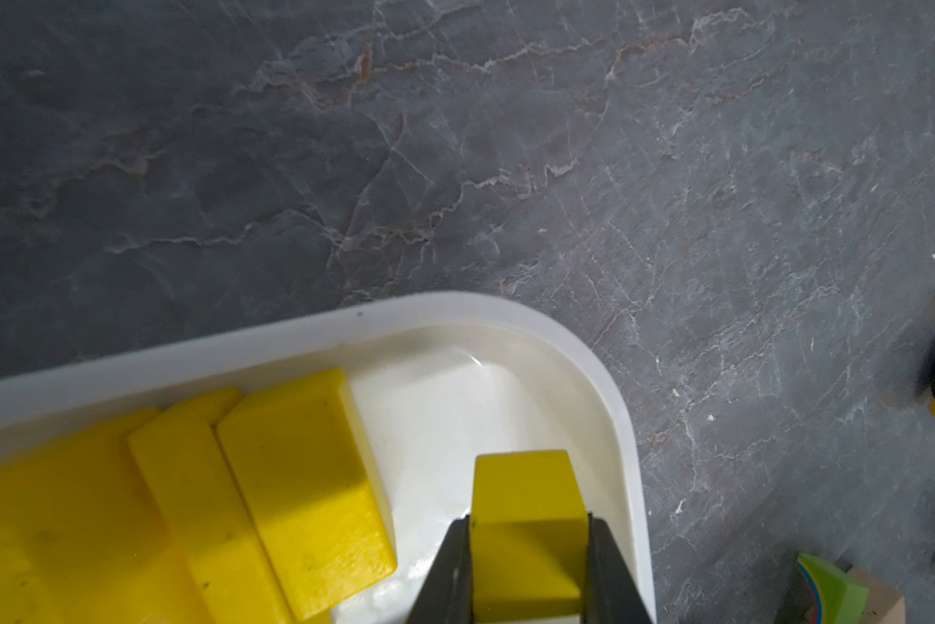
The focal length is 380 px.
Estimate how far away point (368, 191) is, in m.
0.126
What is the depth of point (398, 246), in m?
0.132
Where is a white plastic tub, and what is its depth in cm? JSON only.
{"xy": [473, 377], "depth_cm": 14.4}
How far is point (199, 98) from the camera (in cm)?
10.7
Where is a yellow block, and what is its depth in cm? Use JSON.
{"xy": [296, 448], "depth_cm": 10.0}
